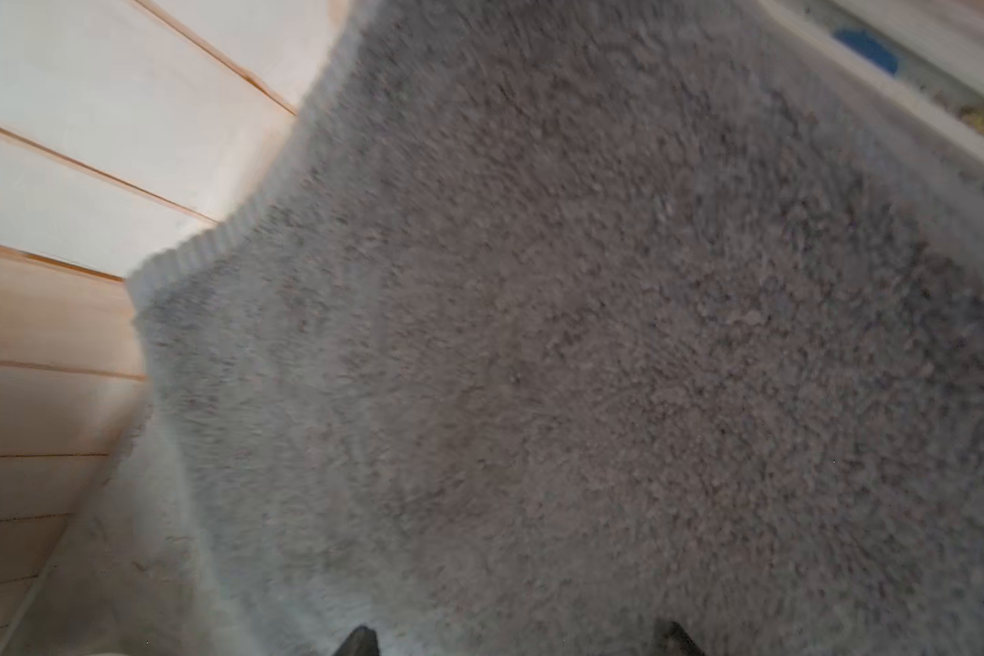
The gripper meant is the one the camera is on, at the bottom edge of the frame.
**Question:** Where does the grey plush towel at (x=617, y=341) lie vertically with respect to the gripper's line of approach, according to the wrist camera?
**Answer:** 48 mm up

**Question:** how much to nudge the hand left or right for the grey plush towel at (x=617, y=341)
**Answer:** 27 mm to the right

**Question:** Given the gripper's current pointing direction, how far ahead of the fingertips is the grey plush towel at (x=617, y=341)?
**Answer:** About 41 mm

